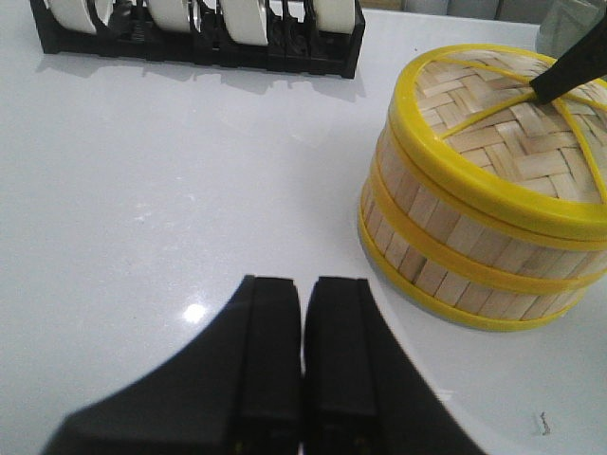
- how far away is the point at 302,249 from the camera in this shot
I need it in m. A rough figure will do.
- Around 0.42 metres.
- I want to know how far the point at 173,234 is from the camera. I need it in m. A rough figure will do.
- The camera is 0.42 metres from the point at 173,234.
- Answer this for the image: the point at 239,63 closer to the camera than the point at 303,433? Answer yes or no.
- no
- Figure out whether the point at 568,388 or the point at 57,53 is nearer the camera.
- It looks like the point at 568,388 is nearer.
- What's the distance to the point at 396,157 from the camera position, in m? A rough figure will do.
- Close to 0.35 metres.
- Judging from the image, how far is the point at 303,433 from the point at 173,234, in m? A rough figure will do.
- Around 0.36 metres, point to point.
